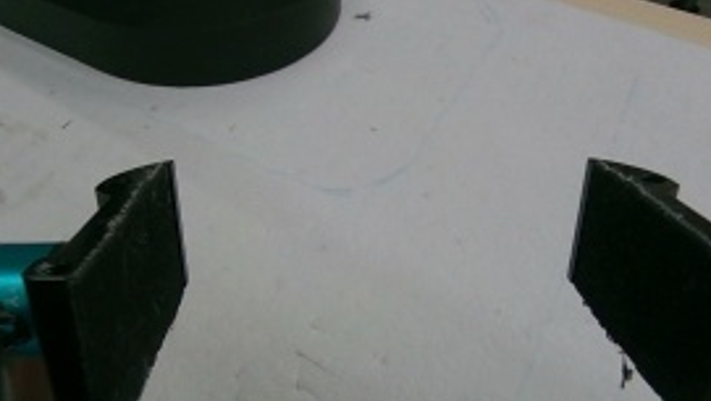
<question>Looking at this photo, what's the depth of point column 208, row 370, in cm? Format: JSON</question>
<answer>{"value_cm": 16.8}</answer>
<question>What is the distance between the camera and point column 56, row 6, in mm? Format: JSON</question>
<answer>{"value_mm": 253}</answer>
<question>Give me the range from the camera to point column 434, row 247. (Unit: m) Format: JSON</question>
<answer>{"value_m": 0.205}</answer>
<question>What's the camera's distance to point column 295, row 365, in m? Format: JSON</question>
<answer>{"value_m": 0.171}</answer>
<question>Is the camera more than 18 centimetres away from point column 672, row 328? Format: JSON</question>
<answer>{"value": false}</answer>
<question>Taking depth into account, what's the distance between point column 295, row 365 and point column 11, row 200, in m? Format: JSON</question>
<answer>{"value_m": 0.128}</answer>
